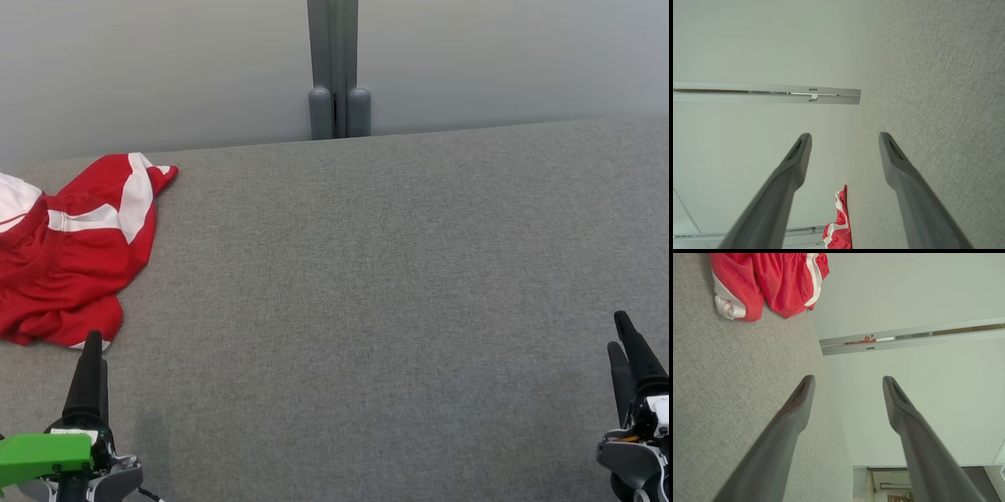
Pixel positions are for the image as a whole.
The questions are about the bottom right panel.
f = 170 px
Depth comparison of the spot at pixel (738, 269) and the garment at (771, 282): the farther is the garment at (771, 282).
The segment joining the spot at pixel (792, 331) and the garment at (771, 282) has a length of 0.10 m.
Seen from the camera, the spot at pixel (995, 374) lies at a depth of 0.73 m.
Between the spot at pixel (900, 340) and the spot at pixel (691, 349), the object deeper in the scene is the spot at pixel (900, 340).
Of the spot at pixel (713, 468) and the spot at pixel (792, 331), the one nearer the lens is the spot at pixel (713, 468).
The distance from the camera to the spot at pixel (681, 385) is 0.12 m.
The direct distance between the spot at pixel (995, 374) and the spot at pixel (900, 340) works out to 0.48 m.
